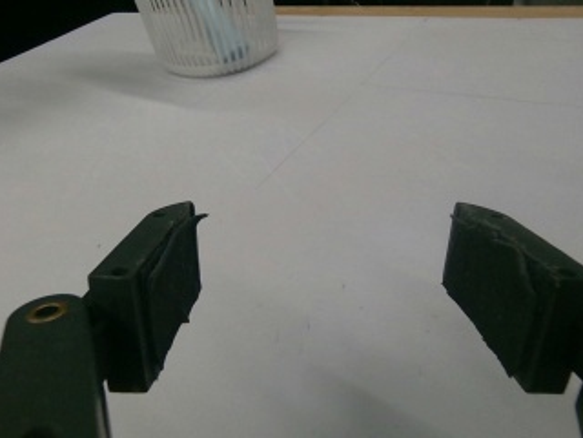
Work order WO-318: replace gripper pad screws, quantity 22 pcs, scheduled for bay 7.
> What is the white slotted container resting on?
The white tabletop
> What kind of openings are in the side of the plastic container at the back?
Narrow vertical slots
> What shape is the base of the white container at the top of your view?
Round
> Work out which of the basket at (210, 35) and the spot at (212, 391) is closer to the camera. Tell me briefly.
The spot at (212, 391), by the look of it.
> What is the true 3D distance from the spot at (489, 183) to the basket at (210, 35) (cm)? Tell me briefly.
Straight line: 25.2 cm.
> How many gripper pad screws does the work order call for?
22 pcs
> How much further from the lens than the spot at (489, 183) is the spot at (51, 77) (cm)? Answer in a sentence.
It's 23.7 cm farther away.
